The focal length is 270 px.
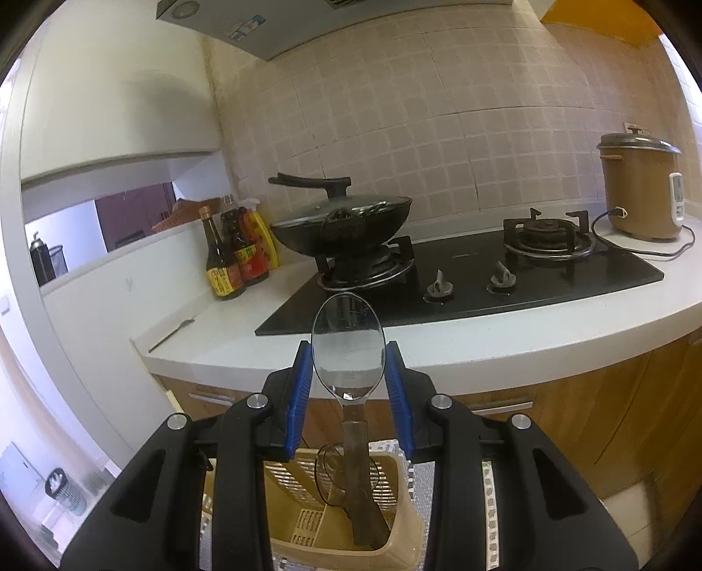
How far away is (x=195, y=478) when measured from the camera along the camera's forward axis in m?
0.052

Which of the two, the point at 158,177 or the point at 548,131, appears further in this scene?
the point at 158,177

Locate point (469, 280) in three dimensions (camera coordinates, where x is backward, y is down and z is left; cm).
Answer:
(-41.3, -1.0, -19.7)

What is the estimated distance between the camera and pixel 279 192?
2.849 ft

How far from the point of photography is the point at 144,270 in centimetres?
54.2

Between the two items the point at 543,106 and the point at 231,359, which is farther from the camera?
the point at 543,106

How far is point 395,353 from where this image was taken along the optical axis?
0.355ft

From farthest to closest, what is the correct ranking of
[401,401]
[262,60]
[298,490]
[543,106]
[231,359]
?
[262,60], [543,106], [231,359], [298,490], [401,401]

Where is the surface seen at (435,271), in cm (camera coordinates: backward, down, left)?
(-48.7, -2.7, -16.1)

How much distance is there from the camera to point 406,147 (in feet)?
2.314

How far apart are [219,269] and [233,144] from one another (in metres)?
0.507

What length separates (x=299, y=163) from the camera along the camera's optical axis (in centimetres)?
81.1

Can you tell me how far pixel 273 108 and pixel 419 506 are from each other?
104.4 cm

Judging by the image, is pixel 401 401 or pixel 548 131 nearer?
pixel 401 401

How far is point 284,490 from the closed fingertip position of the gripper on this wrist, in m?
0.199

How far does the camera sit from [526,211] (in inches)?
26.08

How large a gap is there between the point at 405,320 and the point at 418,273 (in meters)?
0.169

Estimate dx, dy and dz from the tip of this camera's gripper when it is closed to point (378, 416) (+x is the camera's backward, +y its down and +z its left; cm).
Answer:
(-18.5, 12.9, -3.6)

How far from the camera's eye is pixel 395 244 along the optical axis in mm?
600

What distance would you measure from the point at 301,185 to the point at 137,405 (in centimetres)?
63.6

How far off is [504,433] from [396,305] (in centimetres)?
34.5

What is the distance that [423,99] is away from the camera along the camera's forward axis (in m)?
0.627

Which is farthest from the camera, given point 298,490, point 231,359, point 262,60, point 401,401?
point 262,60

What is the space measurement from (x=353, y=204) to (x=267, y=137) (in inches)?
22.89

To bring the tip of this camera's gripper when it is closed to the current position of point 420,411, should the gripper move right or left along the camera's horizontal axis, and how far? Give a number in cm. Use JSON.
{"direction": "right", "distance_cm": 2.1}

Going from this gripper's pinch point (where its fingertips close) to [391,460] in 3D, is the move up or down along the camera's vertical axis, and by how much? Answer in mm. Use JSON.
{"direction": "down", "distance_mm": 72}

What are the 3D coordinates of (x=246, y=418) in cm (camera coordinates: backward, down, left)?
(-6.7, 3.8, 3.0)
